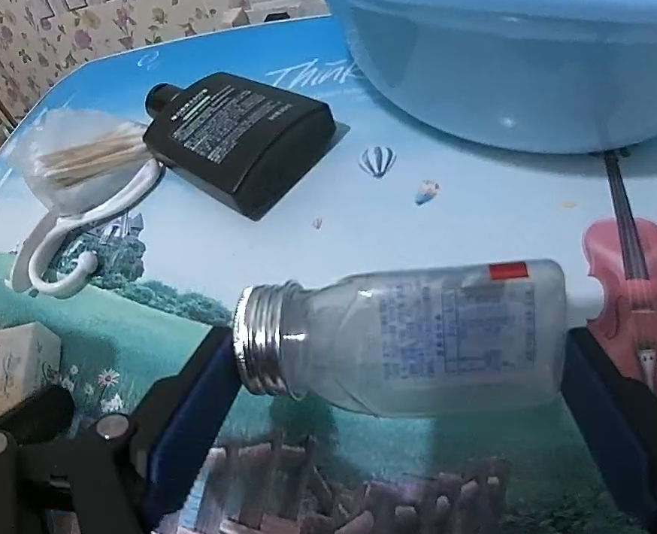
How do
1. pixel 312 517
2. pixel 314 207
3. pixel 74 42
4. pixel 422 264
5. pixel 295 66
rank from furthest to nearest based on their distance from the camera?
pixel 74 42 > pixel 295 66 > pixel 314 207 > pixel 422 264 > pixel 312 517

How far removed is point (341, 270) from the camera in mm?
167

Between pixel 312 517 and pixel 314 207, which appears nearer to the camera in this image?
pixel 312 517

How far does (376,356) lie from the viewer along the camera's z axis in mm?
105

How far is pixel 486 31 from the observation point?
11.0cm

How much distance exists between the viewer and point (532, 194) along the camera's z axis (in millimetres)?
163

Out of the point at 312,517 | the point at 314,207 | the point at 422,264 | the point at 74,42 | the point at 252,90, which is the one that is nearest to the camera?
the point at 312,517

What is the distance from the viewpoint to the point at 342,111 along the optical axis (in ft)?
0.718

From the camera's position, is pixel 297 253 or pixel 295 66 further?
pixel 295 66

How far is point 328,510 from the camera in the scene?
12.2cm

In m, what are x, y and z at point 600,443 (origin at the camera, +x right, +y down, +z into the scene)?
(0.053, 0.038, 0.077)

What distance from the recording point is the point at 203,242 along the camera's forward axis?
19.4 centimetres

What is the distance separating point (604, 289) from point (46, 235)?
0.253m

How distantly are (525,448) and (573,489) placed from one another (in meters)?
0.019

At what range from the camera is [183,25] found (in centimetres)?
82.7

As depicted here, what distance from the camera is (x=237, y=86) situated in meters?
0.216

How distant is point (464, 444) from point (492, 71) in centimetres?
11.3

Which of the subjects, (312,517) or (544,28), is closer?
(544,28)

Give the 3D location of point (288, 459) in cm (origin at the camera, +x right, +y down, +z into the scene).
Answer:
(-1.4, 6.0, 13.4)

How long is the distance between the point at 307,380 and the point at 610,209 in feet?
0.413

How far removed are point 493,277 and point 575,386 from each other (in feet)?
0.108

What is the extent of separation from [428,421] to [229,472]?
0.065 metres

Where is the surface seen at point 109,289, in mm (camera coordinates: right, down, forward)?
(-100, 13, 194)
